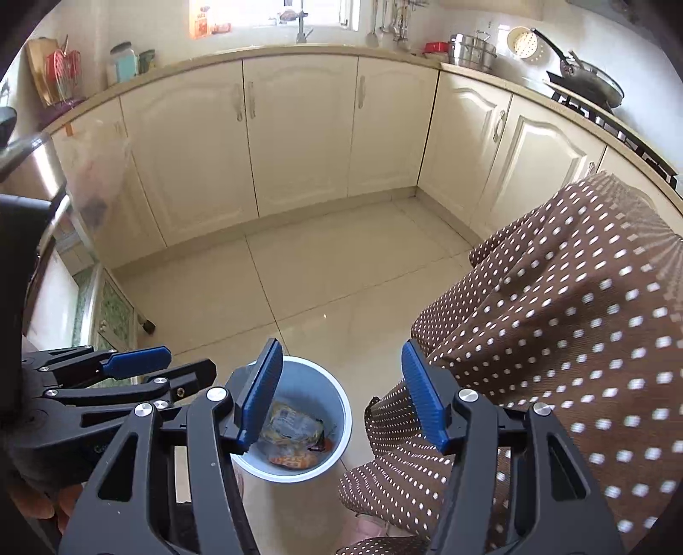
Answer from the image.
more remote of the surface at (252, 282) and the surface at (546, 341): the surface at (252, 282)
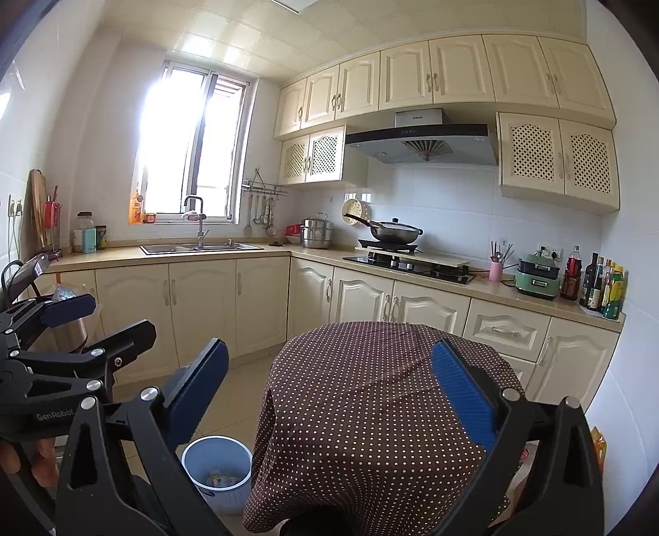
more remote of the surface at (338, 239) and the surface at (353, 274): the surface at (338, 239)
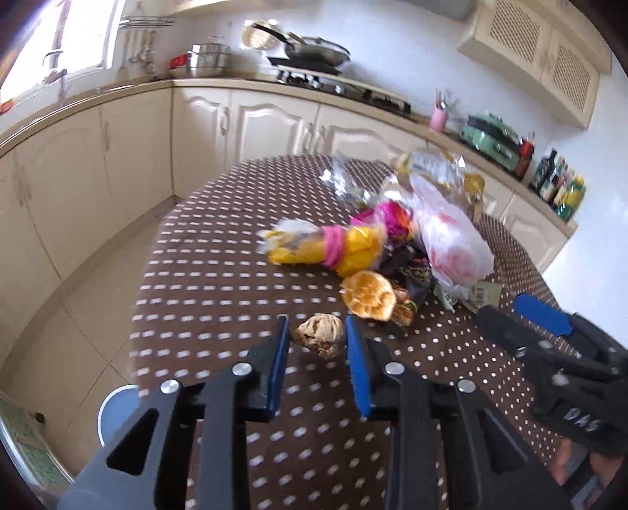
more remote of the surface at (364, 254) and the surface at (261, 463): the surface at (364, 254)
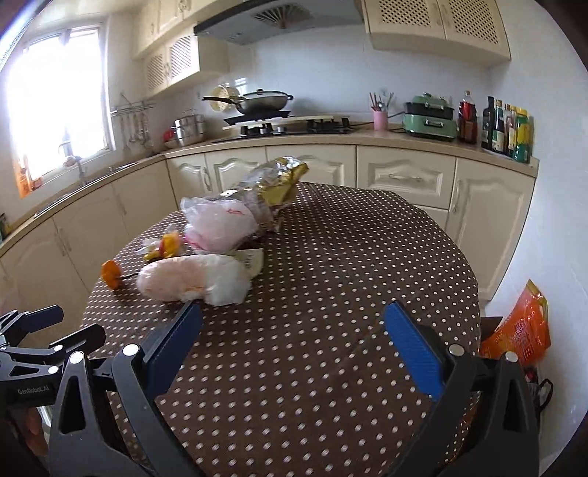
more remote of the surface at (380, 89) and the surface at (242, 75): the surface at (242, 75)
